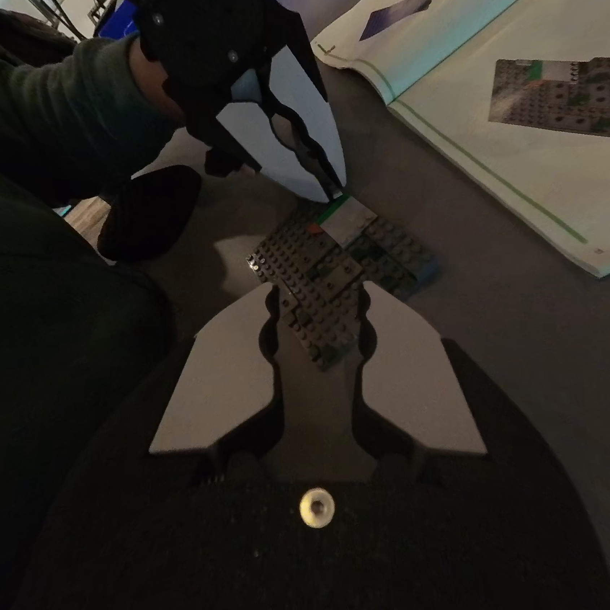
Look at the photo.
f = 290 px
What distance separates point (x=583, y=241) from the camera? Measure in inches. Roughly is fine.
Point (x=583, y=241) sits 5 inches from the camera.

Find which of point (x=265, y=190) and point (x=213, y=338) lies farther from the camera.
Comparing point (x=213, y=338) and point (x=265, y=190), the more distant object is point (x=265, y=190).

As seen in the photo, which lies farther from the camera: point (x=260, y=219) or point (x=381, y=328)?
Comparing point (x=260, y=219) with point (x=381, y=328), the object at greater depth is point (x=260, y=219).

Depth-wise, point (x=321, y=351) or point (x=205, y=299): which comes first?
Looking at point (x=321, y=351) and point (x=205, y=299), the camera sits closer to point (x=321, y=351).

